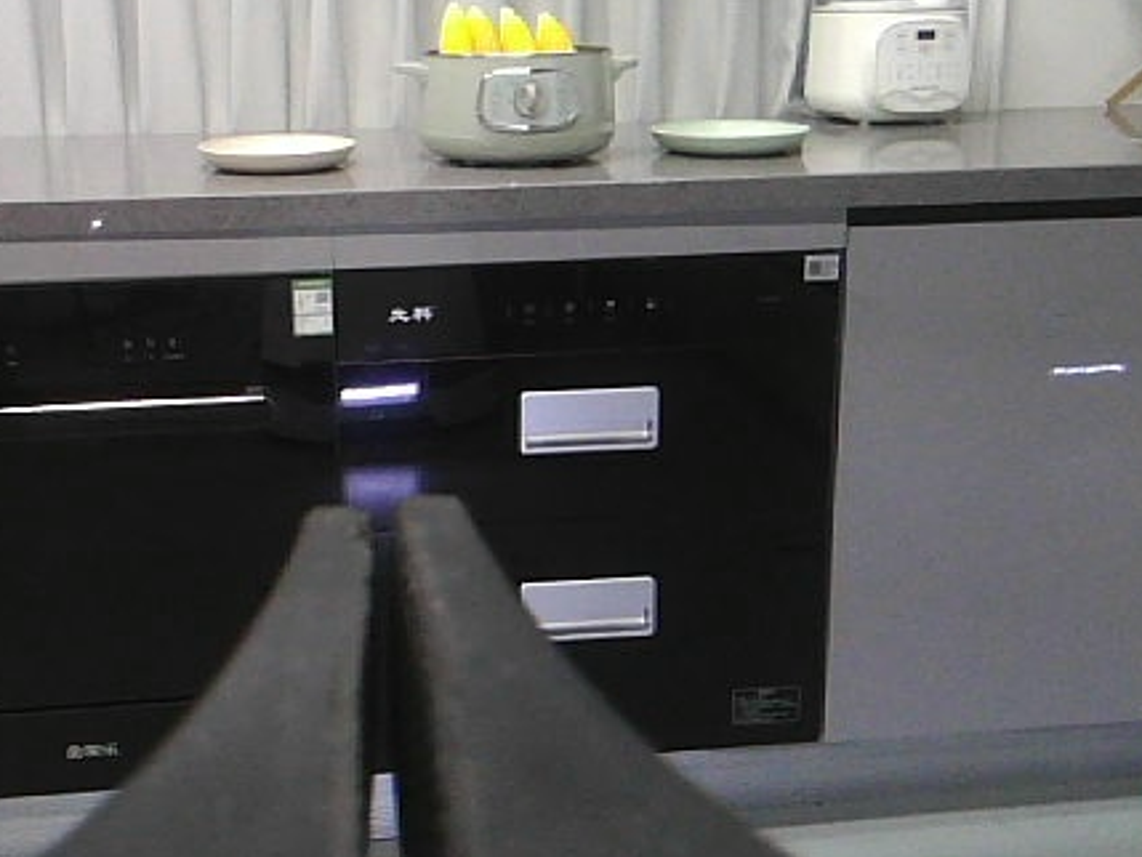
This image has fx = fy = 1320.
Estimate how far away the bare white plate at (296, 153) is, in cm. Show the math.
True span ≈ 17.5 cm
Endpoints: (203, 153), (350, 153)
Span in the image = 350 − 203 = 147 px
Distance = focal length × true span / span in the image = 1320 × 17.5 / 147 = 157.1 cm
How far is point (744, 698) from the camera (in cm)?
161.8
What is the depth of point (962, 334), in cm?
153.0
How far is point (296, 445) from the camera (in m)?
1.49
